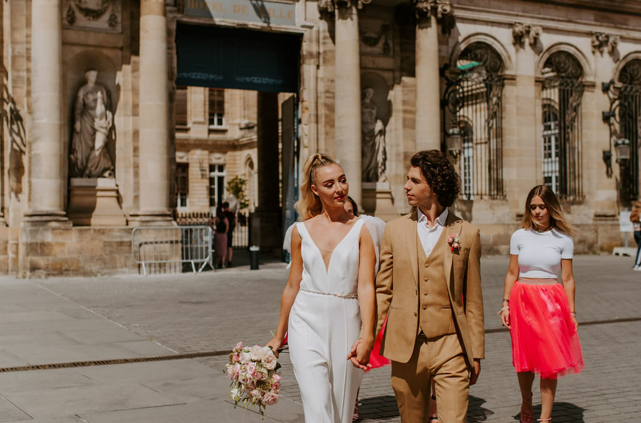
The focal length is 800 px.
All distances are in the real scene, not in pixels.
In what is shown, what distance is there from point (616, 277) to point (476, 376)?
14.7 metres

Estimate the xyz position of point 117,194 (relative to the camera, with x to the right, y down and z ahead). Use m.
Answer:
(-4.89, -0.41, 19.22)

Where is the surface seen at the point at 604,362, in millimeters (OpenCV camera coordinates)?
(3001, 1595, 8414)

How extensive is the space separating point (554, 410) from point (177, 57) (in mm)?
16108

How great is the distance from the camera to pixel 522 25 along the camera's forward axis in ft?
81.5

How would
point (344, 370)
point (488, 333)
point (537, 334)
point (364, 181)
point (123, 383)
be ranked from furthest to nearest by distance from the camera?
point (364, 181)
point (488, 333)
point (123, 383)
point (537, 334)
point (344, 370)

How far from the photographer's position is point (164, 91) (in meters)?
18.9

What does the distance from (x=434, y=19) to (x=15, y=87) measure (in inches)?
443

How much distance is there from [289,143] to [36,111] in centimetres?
759

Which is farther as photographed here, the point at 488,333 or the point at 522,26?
the point at 522,26

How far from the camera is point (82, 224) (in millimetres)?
18734

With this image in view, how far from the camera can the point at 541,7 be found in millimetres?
25344

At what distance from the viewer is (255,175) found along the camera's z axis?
4894 cm

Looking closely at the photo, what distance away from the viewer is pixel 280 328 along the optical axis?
459 cm

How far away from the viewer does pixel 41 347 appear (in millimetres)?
9047

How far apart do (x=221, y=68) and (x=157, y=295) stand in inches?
332

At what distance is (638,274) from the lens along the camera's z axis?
18906 mm

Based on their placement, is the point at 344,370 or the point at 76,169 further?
the point at 76,169

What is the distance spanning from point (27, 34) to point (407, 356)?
1665cm

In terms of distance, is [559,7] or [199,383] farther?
[559,7]

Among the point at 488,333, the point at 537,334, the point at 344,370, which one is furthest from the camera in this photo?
the point at 488,333

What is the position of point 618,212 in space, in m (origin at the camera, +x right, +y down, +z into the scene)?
(10.00, 0.02, 26.69)

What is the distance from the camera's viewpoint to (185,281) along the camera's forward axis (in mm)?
16922
